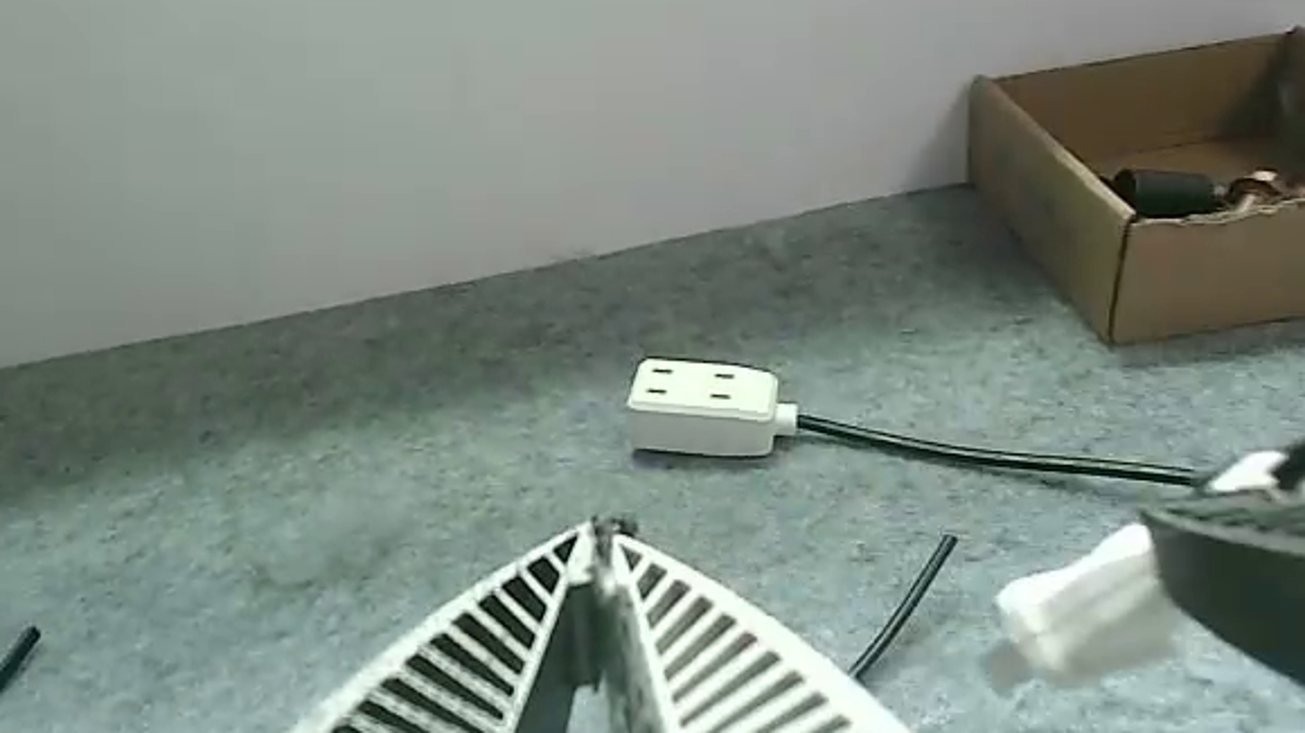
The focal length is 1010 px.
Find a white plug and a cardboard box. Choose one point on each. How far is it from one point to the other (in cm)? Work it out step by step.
White plug: at (699, 409), depth ≈ 33.5 cm
Cardboard box: at (1224, 111), depth ≈ 47.4 cm
Gap across the image ≈ 28.7 cm
Depth gap = 47.4 - 33.5 = 13.9 cm
Total distance = √(gap across the image² + depth gap²) = √(28.7² + 13.9²) = 31.9 cm
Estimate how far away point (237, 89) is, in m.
0.411
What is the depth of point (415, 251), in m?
0.463
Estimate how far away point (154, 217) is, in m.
0.435
